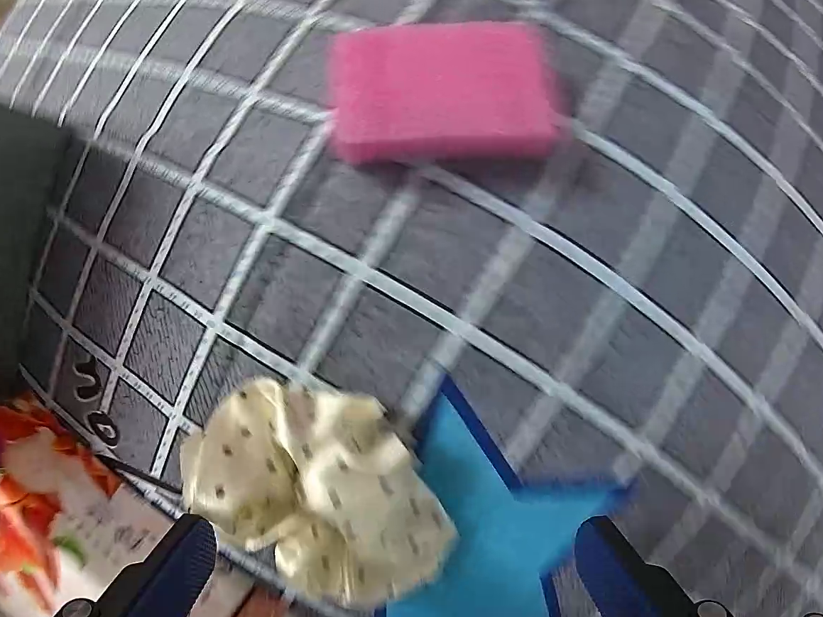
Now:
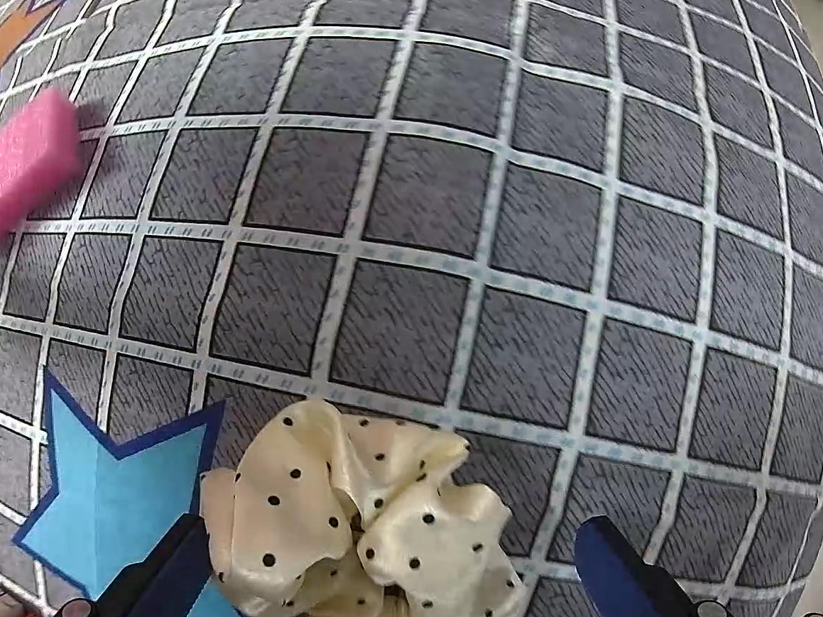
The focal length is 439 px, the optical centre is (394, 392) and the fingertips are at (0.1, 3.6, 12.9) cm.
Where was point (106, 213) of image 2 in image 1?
[584, 243]
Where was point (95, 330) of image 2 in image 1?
[541, 367]
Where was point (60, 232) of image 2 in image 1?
[504, 219]
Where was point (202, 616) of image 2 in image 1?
out of view
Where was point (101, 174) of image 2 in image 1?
[581, 186]
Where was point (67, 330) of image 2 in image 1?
[498, 346]
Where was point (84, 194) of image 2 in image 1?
[549, 194]
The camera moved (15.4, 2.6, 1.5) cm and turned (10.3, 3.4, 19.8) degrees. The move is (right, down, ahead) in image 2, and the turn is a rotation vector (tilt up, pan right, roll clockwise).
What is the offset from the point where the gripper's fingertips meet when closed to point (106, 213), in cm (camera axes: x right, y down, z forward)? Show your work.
Match in image 1: (584, 243)
Lens distortion: too large to triangulate
Depth by eye ~ 13.5 cm
Right of the camera ~ -11.3 cm
Down from the camera ~ -7.1 cm
From the fingertips = (right, down, depth) - fingertips = (-11.3, -7.1, 13.5) - (0.1, 3.6, 12.9) = (-11.4, -10.7, 0.6) cm
If I closed now, would that point be between the fingertips? no
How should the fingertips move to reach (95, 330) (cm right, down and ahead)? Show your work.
Match in image 1: (541, 367)
Lens distortion: too large to triangulate
Depth by eye ~ 13.6 cm
Right of the camera ~ -11.2 cm
Down from the camera ~ -2.3 cm
From the fingertips = (right, down, depth) - fingertips = (-11.2, -2.3, 13.6) - (0.1, 3.6, 12.9) = (-11.3, -5.9, 0.7) cm
If I closed now, would that point be between the fingertips? no
